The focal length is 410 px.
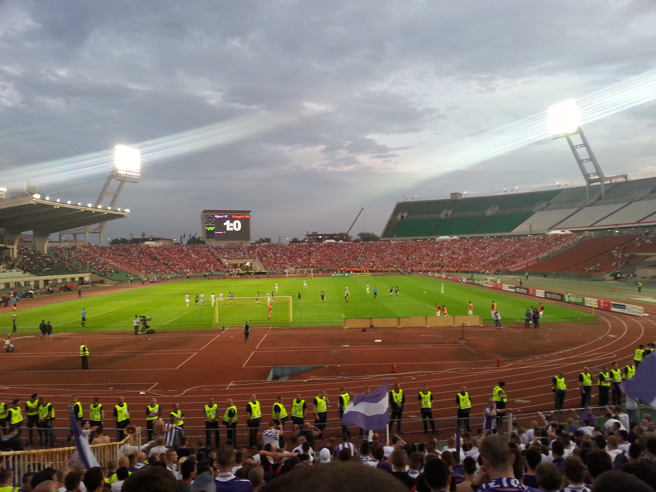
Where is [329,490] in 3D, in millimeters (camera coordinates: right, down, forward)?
(5, 770, 1277)

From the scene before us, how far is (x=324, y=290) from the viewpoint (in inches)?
2197

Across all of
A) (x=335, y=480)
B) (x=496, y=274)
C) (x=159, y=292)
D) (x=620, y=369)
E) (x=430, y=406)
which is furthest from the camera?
(x=496, y=274)

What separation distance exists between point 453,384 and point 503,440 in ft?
51.1

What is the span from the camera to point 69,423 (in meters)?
15.2

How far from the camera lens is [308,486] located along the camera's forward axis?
4.38ft

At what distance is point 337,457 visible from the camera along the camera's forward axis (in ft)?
23.6

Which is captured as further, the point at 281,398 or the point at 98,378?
the point at 98,378

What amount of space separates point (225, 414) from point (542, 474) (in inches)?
432

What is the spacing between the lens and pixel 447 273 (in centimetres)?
7681

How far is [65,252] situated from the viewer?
78188 millimetres

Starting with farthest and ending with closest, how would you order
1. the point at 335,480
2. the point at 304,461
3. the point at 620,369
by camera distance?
the point at 620,369
the point at 304,461
the point at 335,480

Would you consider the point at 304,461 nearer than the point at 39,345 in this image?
Yes

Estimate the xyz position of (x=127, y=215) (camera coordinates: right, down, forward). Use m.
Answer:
(-33.90, -5.22, 68.56)

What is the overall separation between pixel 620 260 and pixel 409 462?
68041 millimetres

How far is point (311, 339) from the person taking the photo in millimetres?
27438

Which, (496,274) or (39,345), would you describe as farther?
(496,274)

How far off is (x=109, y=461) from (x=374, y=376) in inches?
493

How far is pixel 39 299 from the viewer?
51812 mm

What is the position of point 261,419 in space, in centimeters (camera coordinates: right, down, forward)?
(-241, 624, 1459)

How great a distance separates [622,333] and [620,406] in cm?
1836

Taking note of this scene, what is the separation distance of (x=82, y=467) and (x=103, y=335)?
86.1 feet

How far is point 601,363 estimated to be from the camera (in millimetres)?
21016
